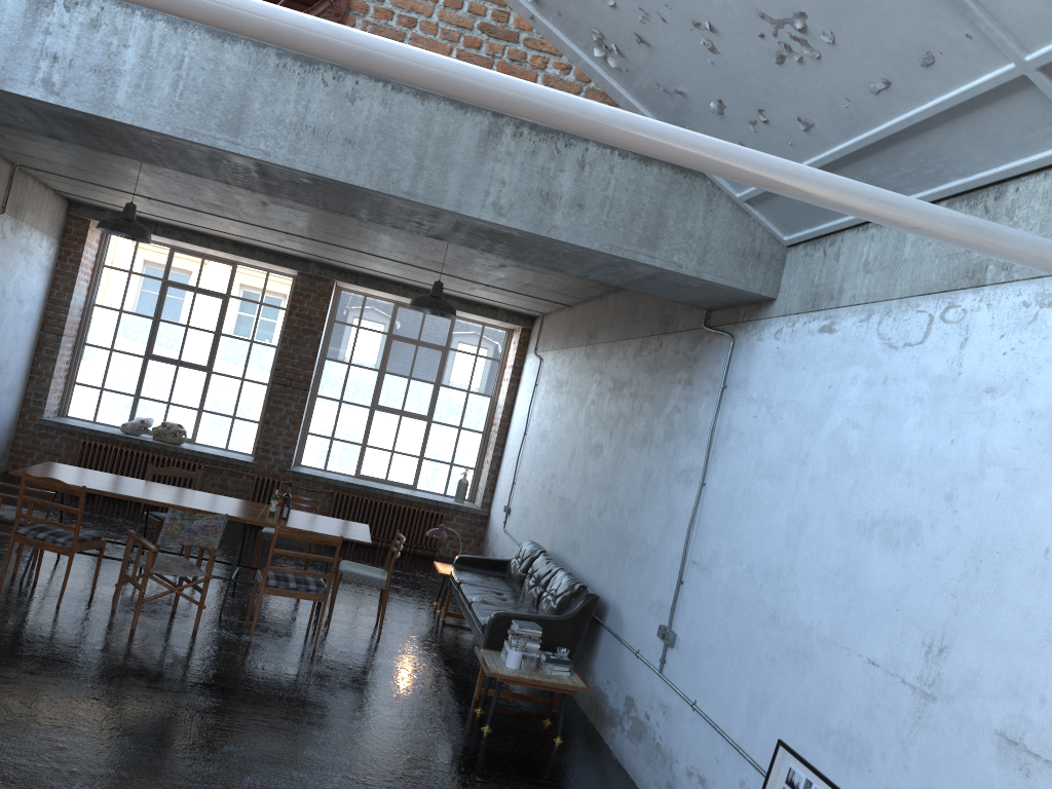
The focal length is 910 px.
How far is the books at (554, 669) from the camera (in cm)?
707.4
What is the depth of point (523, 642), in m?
7.079
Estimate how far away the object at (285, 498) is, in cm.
868.3
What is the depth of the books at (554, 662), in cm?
708.3
